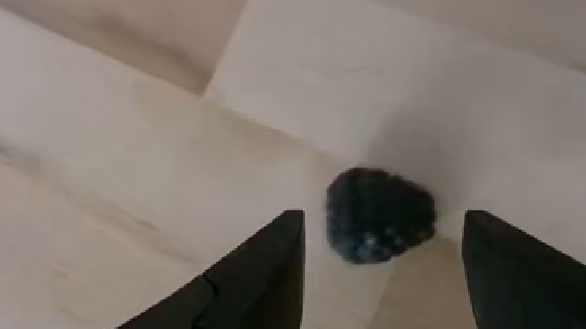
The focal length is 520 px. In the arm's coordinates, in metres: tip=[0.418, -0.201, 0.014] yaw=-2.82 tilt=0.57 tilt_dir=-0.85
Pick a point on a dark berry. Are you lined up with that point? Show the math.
Dark berry: at (378, 215)
Where the gripper would land: (398, 237)
Error right in the picture ≈ -0.004 m
Error up in the picture ≈ 0.004 m
Picture right, in the arm's axes = (cos(yaw), sin(yaw)) = (cos(-2.82), sin(-2.82)) = (-0.949, -0.316)
Picture up, in the arm's axes = (-sin(yaw), cos(yaw)) = (0.316, -0.949)
Move = error right * picture right + error up * picture up = -0.004 * (-0.949, -0.316) + 0.004 * (0.316, -0.949) = (0.005, -0.003) m
New position = tip + move = (0.418, -0.201) + (0.005, -0.003) = (0.423, -0.204) m
Distance to move = sqrt(0.005^2 + (-0.003)^2) = 0.006 m
Lined up (within 0.02 m)? 0.006 < 0.02, so yes
